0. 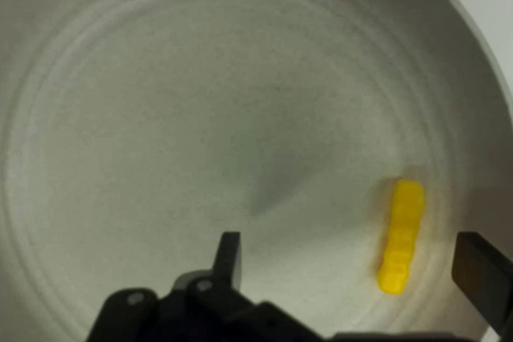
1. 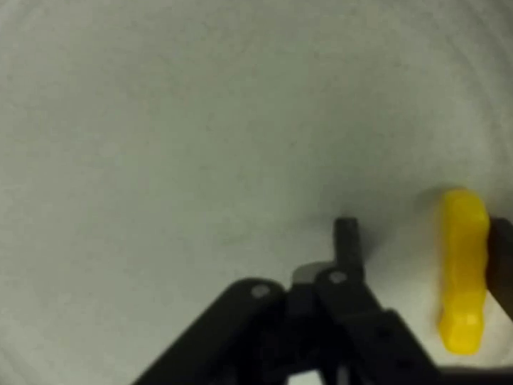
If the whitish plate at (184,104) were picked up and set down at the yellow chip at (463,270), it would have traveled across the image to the right.
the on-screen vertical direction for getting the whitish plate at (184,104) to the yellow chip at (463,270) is down
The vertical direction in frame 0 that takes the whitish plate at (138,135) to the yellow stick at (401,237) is down.
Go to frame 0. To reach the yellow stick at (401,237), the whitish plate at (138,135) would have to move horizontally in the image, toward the right.
